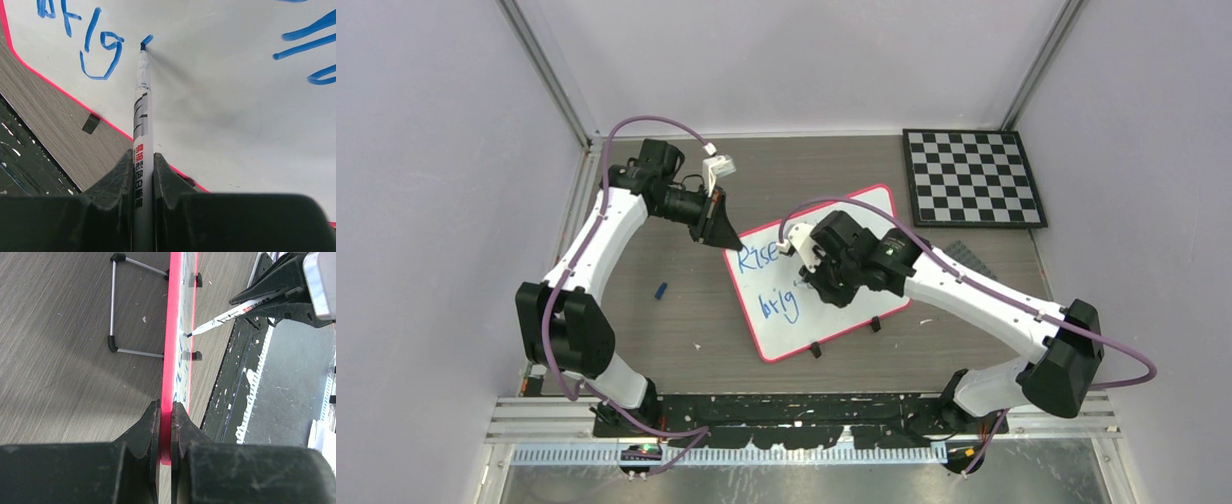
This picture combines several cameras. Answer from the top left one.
est. distance the spot at pixel column 327, row 17 to the white marker at pixel column 143, row 105:
0.086 meters
depth margin the spot at pixel column 244, row 190 over the white marker at pixel column 143, row 105:
0.128 meters
range to the spot at pixel column 225, row 158:
0.213 meters
